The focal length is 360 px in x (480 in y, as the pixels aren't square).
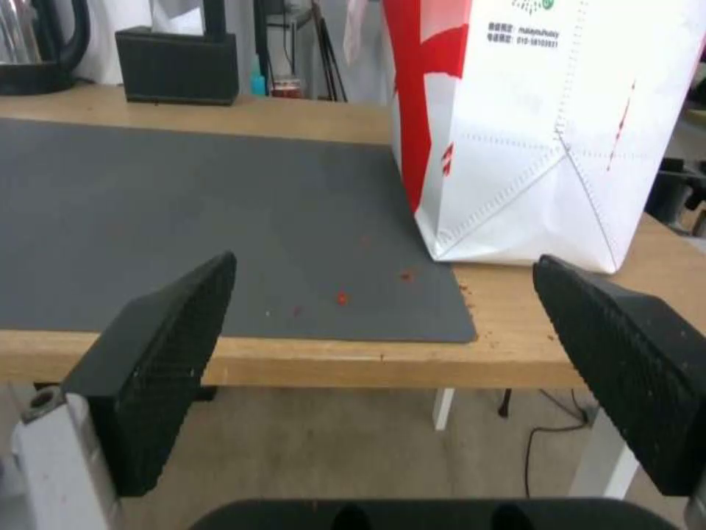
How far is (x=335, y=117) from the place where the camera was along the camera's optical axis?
75.7cm

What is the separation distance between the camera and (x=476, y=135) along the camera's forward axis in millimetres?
302

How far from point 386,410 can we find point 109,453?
1.294 metres

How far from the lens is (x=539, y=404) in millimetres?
1417

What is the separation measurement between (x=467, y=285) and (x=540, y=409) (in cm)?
132.1

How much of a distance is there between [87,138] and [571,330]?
0.648 m

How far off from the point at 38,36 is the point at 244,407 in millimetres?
890

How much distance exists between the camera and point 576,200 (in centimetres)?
31.7

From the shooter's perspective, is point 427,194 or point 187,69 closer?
point 427,194

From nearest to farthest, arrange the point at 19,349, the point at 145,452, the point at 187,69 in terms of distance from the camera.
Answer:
the point at 145,452 < the point at 19,349 < the point at 187,69

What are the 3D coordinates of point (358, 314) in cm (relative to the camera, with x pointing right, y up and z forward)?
(0.3, -3.0, 28.4)

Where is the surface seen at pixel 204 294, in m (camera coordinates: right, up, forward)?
(-0.040, -0.006, 0.095)

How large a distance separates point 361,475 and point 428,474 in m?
0.220

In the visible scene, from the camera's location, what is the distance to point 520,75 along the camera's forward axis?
0.284 meters

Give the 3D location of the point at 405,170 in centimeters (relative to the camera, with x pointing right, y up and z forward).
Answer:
(5.4, 7.4, 37.2)

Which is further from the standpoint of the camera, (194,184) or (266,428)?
(266,428)

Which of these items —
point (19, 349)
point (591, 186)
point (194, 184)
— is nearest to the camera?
point (19, 349)

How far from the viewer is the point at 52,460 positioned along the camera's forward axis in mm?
58

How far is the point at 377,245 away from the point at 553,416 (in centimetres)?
135.0

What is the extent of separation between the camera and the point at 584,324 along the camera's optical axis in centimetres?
9.7

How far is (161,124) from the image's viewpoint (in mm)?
610

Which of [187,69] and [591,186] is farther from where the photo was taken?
[187,69]

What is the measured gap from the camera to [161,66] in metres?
0.684
